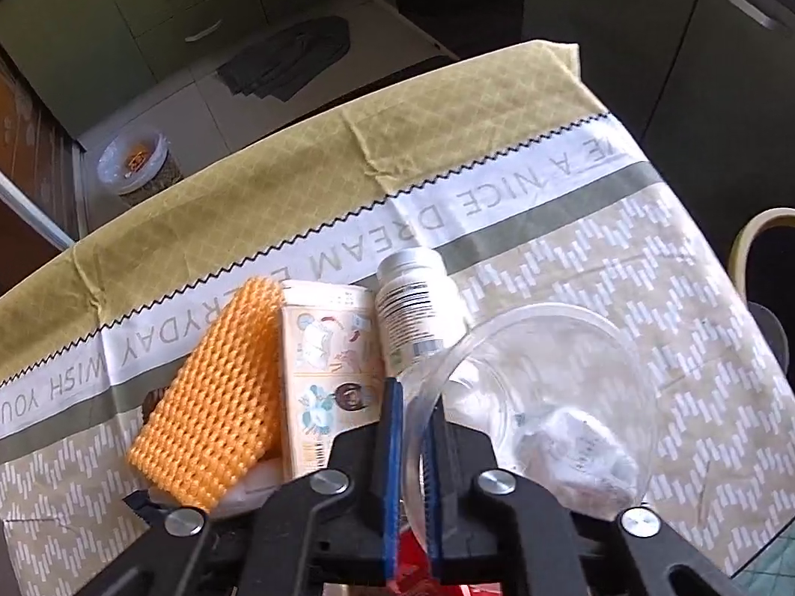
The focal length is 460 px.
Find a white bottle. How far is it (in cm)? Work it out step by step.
Pixel: (419, 305)
Opposite edges: (377, 315), (462, 303)
Size in the image = √((462 - 377)² + (315 - 303)²) = 86 px
Actual size ≈ 4.6 cm
Depth = focal length × actual size / size in the image = 460 × 4.6 / 86 = 24.6 cm
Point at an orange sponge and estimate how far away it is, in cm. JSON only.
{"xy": [215, 423], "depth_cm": 21.3}
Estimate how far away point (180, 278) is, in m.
0.31
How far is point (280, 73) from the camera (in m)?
1.45
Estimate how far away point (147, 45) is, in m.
1.25
